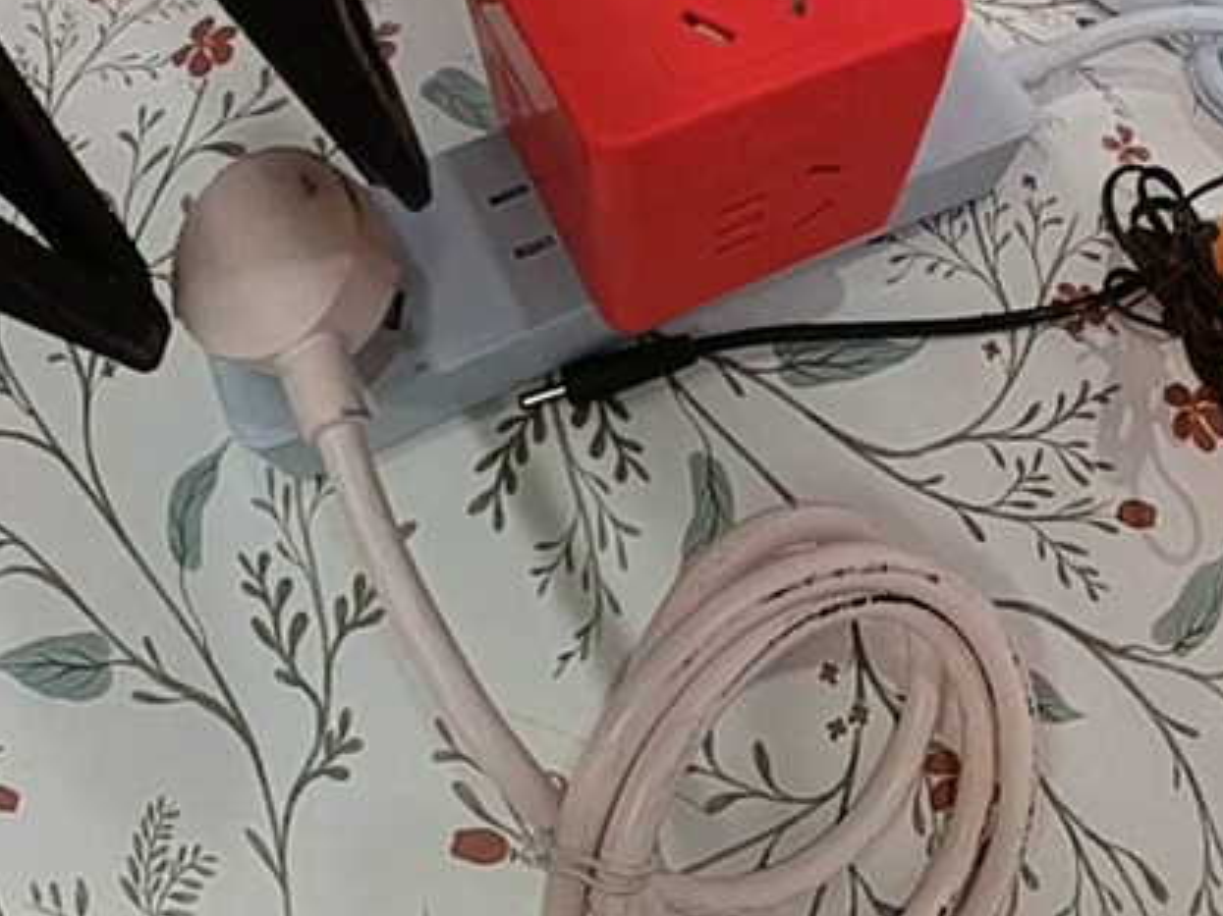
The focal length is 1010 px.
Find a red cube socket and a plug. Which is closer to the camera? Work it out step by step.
Red cube socket: at (717, 30), depth ≈ 12.1 cm
Plug: at (284, 278), depth ≈ 15.0 cm
Depths: 12.1 < 15.0
Answer: red cube socket
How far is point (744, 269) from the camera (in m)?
0.165
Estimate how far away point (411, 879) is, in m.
0.177
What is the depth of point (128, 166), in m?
0.231
